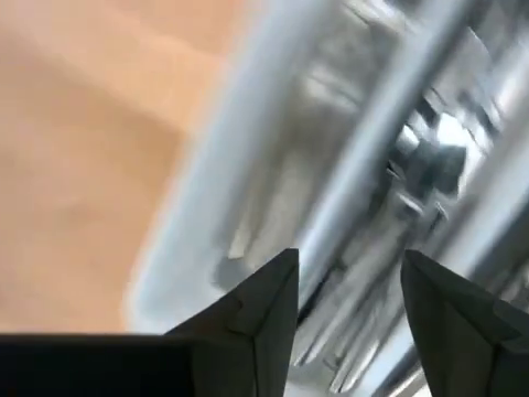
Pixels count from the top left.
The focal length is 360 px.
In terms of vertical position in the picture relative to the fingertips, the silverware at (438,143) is further up.
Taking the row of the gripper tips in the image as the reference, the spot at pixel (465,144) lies above it.
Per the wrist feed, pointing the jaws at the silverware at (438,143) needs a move up.
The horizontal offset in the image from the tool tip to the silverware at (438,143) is 4 cm to the right.
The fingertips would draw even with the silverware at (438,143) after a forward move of 5 cm.
